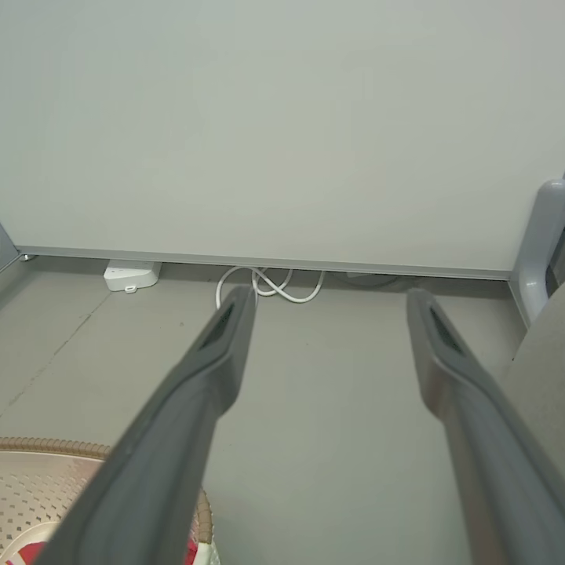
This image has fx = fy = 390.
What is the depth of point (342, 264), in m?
0.651
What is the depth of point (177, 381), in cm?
7.6
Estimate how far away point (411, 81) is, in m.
0.455
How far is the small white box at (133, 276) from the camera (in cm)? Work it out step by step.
True span ≈ 9.7 cm
Opposite edges: (103, 275), (157, 277)
Apparent span = sqrt((157 - 103)^2 + (277 - 275)^2) = 54 px
Depth = focal length * true span / apparent span = 390 * 9.7 / 54 = 70.1 cm
